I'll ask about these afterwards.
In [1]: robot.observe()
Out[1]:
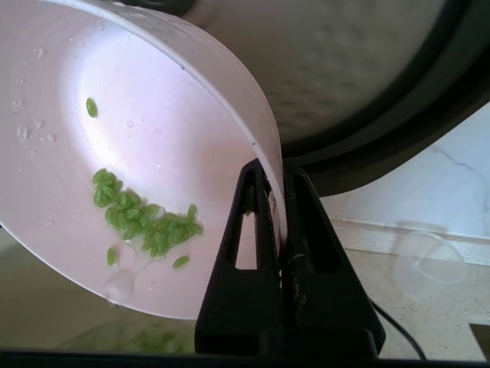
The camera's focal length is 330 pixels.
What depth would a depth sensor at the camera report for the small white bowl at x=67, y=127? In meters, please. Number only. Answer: 0.166
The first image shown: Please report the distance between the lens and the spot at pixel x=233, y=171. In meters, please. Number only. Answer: 0.162
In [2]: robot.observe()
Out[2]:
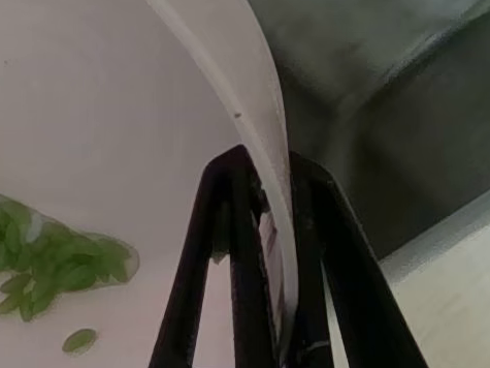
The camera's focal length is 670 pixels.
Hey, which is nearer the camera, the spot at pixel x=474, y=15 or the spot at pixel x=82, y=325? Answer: spot at pixel x=82, y=325
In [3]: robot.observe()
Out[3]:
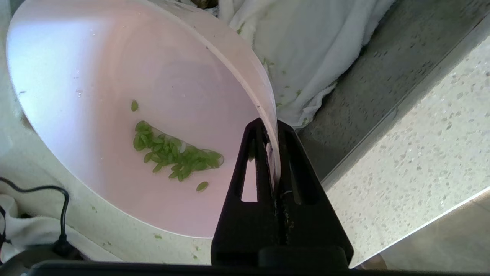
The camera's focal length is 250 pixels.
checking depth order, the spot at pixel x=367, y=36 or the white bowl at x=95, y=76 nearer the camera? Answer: white bowl at x=95, y=76
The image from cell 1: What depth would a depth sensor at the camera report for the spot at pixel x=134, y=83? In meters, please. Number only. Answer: 0.148
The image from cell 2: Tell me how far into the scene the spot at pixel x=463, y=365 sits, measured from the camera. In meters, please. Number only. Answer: 0.326
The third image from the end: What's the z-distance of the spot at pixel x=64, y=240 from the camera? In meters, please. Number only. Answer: 0.168
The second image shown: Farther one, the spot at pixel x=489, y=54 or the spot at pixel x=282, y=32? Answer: spot at pixel x=282, y=32
